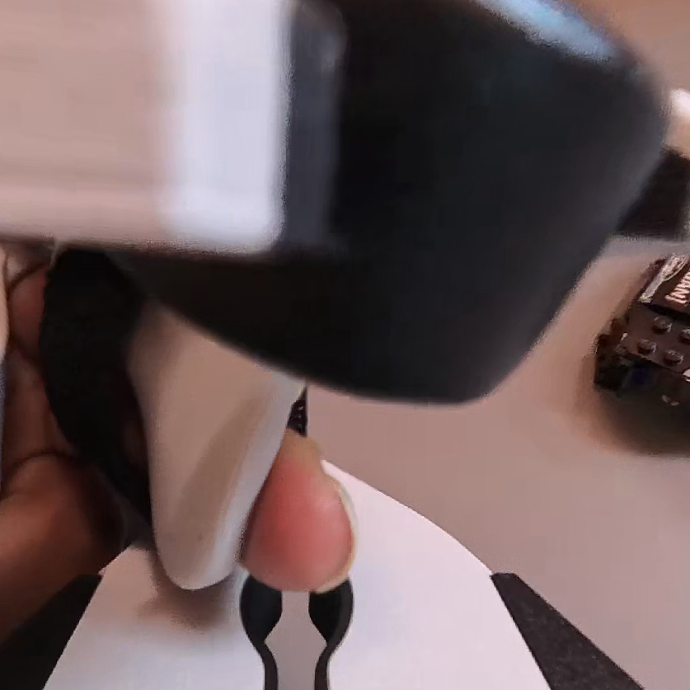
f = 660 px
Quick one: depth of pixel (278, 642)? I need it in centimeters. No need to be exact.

21

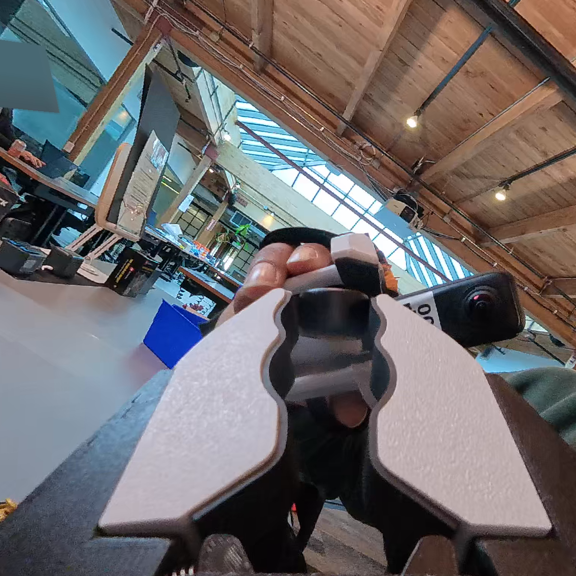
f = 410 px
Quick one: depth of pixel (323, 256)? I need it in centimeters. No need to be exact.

19

